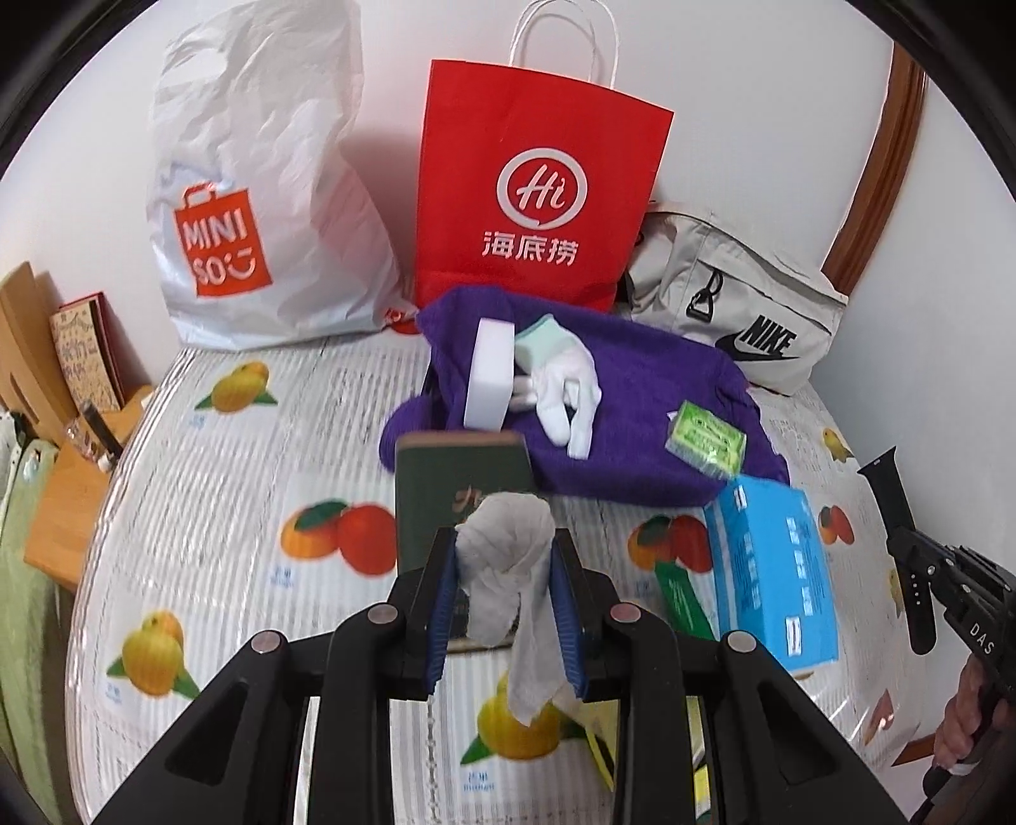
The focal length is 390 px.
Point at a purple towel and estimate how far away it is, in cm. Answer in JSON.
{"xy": [642, 406], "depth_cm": 36.4}
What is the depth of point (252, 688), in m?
0.048
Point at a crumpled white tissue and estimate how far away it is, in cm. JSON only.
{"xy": [508, 609], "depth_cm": 11.1}
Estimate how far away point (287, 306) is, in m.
0.284
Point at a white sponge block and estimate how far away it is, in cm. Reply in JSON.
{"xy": [489, 368], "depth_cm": 28.1}
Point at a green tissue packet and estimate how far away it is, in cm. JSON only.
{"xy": [705, 437], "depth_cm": 31.7}
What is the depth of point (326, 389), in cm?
31.5
